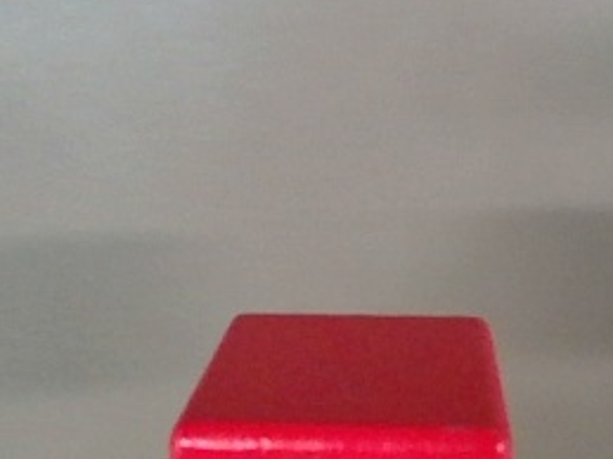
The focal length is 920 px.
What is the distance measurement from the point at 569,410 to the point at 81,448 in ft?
0.640

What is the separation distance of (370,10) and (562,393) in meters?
0.164

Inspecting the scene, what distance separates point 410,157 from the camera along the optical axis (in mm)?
336

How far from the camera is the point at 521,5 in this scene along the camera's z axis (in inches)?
12.52

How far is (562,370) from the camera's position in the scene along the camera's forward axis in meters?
0.349

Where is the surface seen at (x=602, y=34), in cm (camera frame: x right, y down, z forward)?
(10.6, -7.0, 31.7)

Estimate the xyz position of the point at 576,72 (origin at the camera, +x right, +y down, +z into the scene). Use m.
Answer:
(0.097, -0.057, 0.321)

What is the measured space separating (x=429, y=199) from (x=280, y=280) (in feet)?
0.213

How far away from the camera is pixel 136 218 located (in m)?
0.355

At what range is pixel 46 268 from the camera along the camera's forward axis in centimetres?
36.4

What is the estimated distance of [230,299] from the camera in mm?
358

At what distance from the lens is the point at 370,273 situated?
13.75 inches

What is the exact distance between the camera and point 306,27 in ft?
1.081

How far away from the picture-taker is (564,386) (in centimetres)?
35.1

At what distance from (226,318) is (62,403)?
7.6cm

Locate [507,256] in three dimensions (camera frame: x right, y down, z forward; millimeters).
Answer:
(76, 10, 341)

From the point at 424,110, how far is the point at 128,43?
4.32 inches

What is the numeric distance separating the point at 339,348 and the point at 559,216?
7.60 inches
